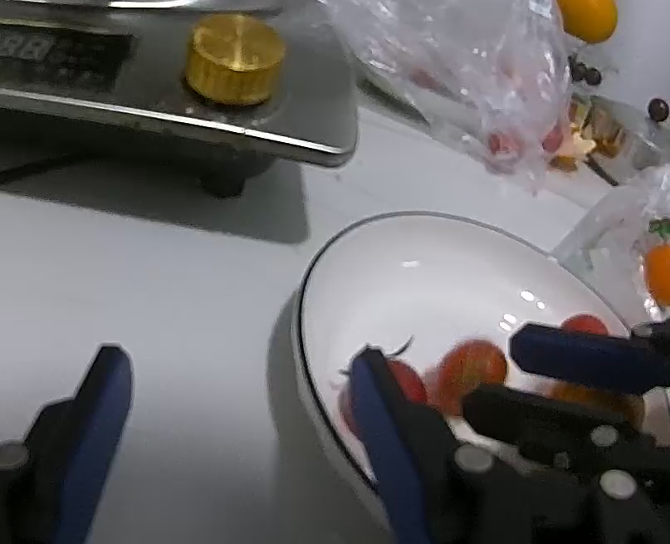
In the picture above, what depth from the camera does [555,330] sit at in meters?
0.165

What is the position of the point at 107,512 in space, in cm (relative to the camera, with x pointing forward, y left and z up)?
(12.5, 6.2, -7.2)

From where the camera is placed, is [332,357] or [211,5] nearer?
[332,357]

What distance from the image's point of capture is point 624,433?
0.381ft

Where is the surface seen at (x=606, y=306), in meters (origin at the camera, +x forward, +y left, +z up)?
(0.236, -0.142, -0.020)

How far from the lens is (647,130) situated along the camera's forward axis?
482mm

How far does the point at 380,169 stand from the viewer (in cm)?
34.5

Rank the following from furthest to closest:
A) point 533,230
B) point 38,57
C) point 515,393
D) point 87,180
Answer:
point 533,230
point 87,180
point 38,57
point 515,393

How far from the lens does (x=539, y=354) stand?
16.8 centimetres

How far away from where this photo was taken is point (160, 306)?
0.627ft

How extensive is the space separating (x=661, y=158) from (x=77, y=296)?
55.5cm

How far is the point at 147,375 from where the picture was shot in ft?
0.543

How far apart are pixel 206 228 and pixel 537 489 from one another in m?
0.194

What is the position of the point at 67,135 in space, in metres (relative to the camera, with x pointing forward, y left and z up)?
(0.206, 0.123, 0.063)

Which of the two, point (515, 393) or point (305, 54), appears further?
point (305, 54)

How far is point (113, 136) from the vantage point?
20.1cm

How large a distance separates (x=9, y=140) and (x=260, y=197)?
147mm

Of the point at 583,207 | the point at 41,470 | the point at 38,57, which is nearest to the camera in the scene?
the point at 41,470

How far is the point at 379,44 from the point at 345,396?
1.063 ft

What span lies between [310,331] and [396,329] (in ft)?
0.190

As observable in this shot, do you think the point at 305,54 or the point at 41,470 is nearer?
the point at 41,470

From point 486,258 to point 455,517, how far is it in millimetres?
188

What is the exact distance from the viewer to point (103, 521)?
0.402ft
